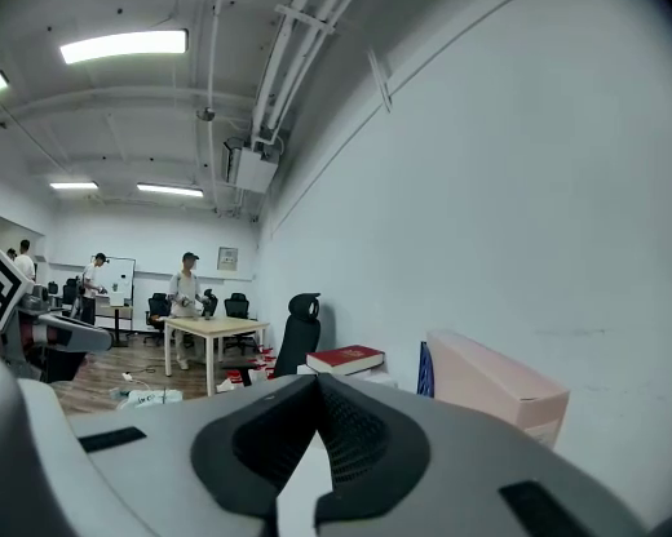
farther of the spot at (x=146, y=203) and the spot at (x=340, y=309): the spot at (x=146, y=203)
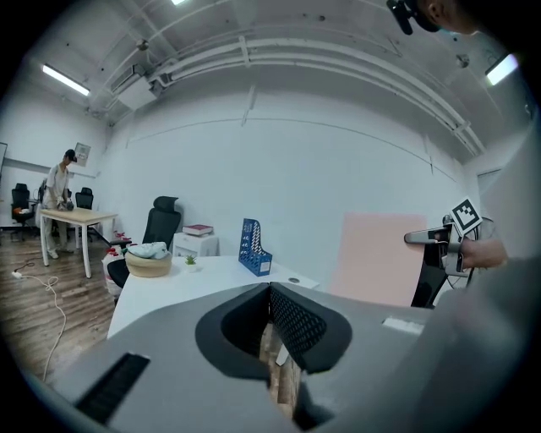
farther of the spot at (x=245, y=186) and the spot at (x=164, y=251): the spot at (x=245, y=186)
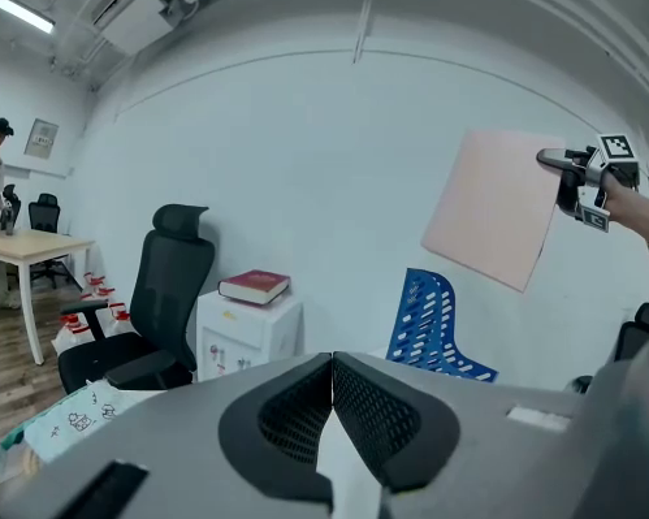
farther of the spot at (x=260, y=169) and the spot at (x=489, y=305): the spot at (x=260, y=169)
